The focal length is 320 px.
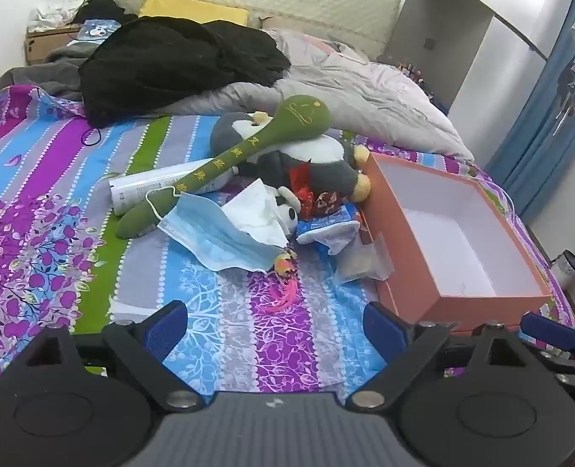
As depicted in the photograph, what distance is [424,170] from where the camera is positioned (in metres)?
0.62

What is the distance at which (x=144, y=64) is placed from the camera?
57.8 centimetres

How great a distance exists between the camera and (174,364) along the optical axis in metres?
0.32

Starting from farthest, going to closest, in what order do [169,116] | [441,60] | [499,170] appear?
[499,170]
[441,60]
[169,116]

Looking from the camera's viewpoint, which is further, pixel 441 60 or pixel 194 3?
pixel 441 60

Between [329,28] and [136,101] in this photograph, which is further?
[329,28]

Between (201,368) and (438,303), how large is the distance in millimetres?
295

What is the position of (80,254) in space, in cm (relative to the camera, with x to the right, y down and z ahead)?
(-29.3, 3.0, 37.8)

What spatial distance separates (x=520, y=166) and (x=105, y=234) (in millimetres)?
2665

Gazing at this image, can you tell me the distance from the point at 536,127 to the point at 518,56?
0.58m

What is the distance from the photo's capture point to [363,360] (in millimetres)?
390

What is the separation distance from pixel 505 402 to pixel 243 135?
1.824ft

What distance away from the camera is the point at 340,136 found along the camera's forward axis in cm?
81.3

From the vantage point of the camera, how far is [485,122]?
1922 mm

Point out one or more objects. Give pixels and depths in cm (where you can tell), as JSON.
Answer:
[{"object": "blue face mask", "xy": [213, 237], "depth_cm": 46.0}, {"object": "long green plush mallet", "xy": [235, 153], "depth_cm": 50.8}, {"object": "striped floral sheet", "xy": [45, 221], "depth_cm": 39.1}, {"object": "white tube", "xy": [141, 187], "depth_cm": 45.4}, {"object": "grey-and-white plush penguin", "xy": [319, 158], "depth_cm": 55.4}, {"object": "grey duvet", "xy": [360, 90]}]

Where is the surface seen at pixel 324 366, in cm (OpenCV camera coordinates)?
(4.7, 16.8, 37.2)

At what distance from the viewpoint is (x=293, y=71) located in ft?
3.24

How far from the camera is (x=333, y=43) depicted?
4.519ft
